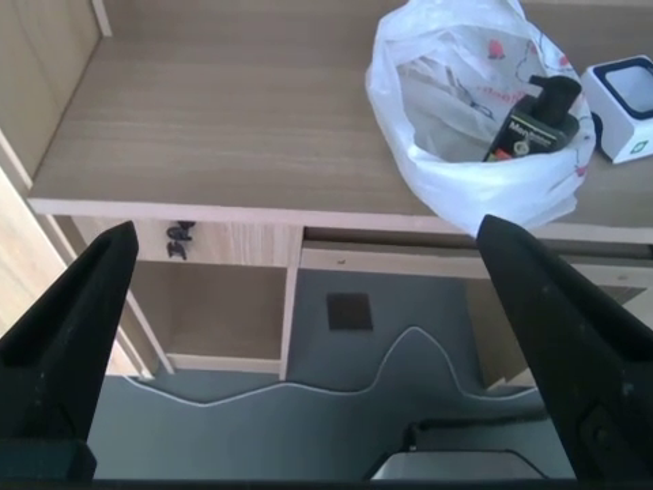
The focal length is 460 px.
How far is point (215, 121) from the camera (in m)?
0.584
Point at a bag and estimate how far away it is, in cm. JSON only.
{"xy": [461, 49], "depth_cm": 61.2}
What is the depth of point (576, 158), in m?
0.442
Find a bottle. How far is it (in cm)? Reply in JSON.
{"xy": [540, 127], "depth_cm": 44.8}
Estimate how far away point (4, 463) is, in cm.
6.5
